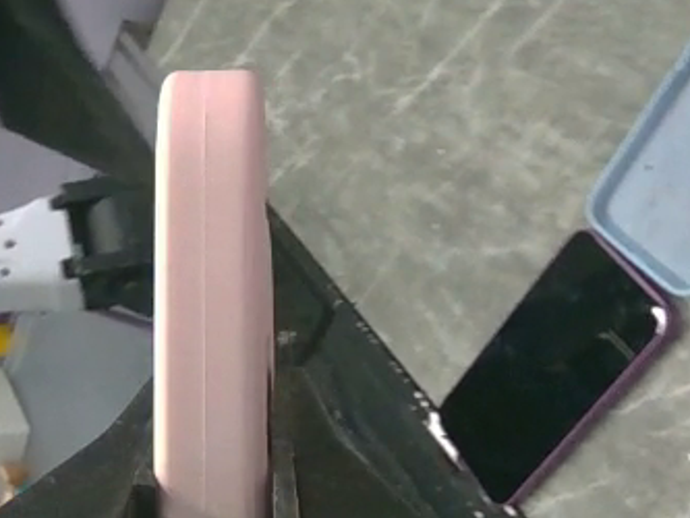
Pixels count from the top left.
Q1. Point (324, 363) is how far from the camera?
A1. 23.8in.

Q2. Point (228, 415) and point (187, 195): distance?
A2. 0.9in.

Q3. Find the real distance, not the image one, between point (88, 394) and point (324, 363).
A3. 13.5in.

Q4. Kindly provide the distance between point (222, 218) and point (115, 512).
A4. 1.3in.

Q5. Looking at this photo, is point (228, 415) farther from the camera than point (88, 394)? (yes/no)
A5. No.

Q6. Of the two, point (367, 144) and point (187, 195), which one is farther back?
A6. Point (367, 144).

